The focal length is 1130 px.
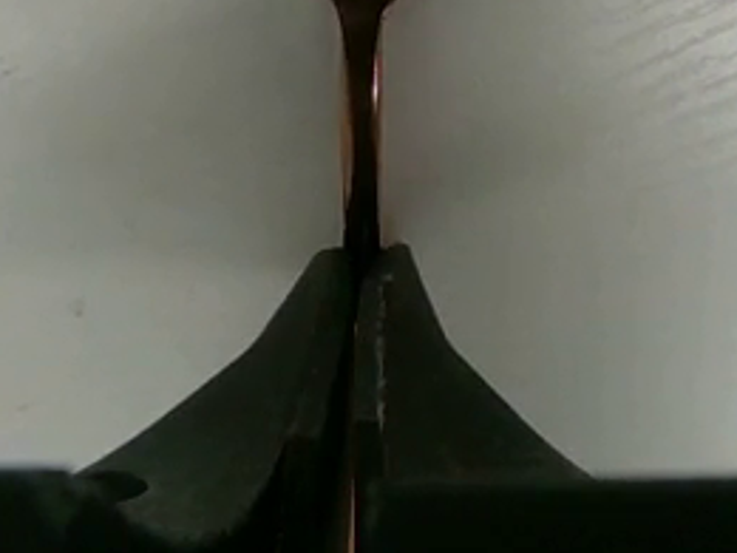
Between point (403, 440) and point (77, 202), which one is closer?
point (403, 440)

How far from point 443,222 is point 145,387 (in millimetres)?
56

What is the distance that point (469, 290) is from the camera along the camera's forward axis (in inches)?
6.28

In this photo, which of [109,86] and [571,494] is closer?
[571,494]

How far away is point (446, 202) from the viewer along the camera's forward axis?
0.493 ft

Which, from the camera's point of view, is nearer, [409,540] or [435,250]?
[409,540]

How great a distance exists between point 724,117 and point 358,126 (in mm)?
46

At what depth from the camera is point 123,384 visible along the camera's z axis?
0.580 feet

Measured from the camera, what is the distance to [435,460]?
82mm

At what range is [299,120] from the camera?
144 mm

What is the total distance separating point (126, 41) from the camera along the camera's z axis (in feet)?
0.457

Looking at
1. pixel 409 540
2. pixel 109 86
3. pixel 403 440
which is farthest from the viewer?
pixel 109 86

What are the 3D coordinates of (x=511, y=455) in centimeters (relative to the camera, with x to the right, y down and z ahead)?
(1.0, 1.3, 8.3)

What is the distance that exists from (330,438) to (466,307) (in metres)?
0.071

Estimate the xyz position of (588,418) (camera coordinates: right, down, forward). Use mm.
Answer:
(33, 21, 174)

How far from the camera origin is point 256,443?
0.283 feet

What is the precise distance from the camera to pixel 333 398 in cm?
10.0

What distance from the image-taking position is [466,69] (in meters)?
0.138

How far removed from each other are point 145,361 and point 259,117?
0.048 metres

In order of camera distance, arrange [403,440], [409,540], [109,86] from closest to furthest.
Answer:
[409,540] → [403,440] → [109,86]

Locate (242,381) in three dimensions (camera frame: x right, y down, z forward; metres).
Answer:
(-0.011, 0.009, 0.100)
